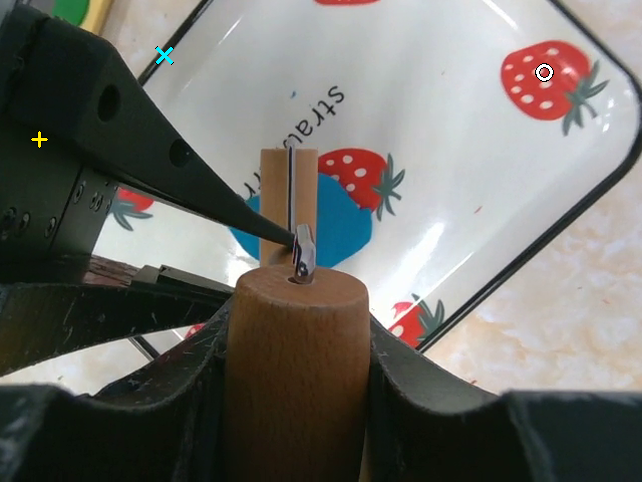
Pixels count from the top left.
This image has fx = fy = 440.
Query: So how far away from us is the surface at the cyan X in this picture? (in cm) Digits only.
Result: 29.8
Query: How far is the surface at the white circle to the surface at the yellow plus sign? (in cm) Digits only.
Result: 28.5
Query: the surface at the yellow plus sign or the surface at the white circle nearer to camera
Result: surface at the yellow plus sign
